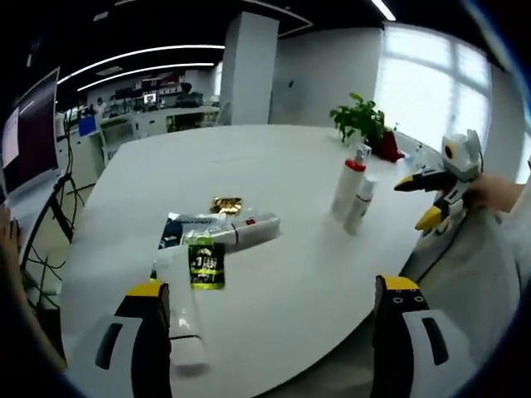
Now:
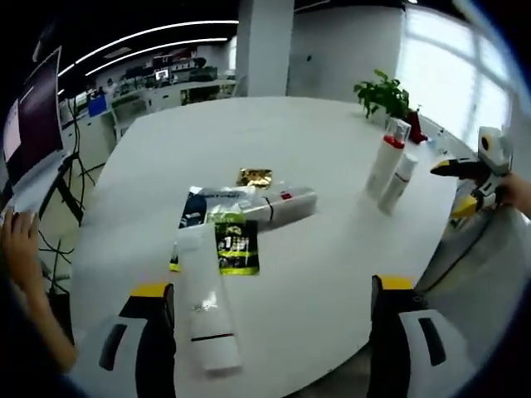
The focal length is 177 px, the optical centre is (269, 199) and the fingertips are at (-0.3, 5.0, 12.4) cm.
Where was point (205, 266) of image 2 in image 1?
[179, 280]
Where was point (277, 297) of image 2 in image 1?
[239, 308]
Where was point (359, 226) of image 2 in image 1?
[322, 246]
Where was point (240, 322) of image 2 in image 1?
[207, 328]
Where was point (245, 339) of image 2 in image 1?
[212, 343]
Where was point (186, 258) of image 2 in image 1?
[163, 274]
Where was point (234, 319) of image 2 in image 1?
[202, 325]
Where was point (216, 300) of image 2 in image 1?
[187, 308]
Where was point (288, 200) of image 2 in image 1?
[251, 225]
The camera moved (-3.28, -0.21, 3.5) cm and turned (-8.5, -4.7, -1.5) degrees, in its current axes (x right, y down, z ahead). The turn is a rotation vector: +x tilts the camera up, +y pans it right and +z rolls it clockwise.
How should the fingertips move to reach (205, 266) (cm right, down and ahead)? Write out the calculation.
Same point in image 1: (179, 280)
Lens distortion: too large to triangulate
Depth by eye ≈ 19.0 cm
Right of the camera ≈ -7.6 cm
Down from the camera ≈ 8.0 cm
Offset = (right, down, depth) − fingertips = (-7.6, 8.0, 19.0) − (-0.3, 5.0, 12.4) = (-7.3, 3.0, 6.6) cm
Between the fingers? no
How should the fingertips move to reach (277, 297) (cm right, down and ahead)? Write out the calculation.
Same point in image 1: (239, 308)
Lens distortion: too large to triangulate
Depth by eye ≈ 18.0 cm
Right of the camera ≈ 0.9 cm
Down from the camera ≈ 11.3 cm
Offset = (right, down, depth) − fingertips = (0.9, 11.3, 18.0) − (-0.3, 5.0, 12.4) = (1.2, 6.3, 5.6) cm
Between the fingers? no
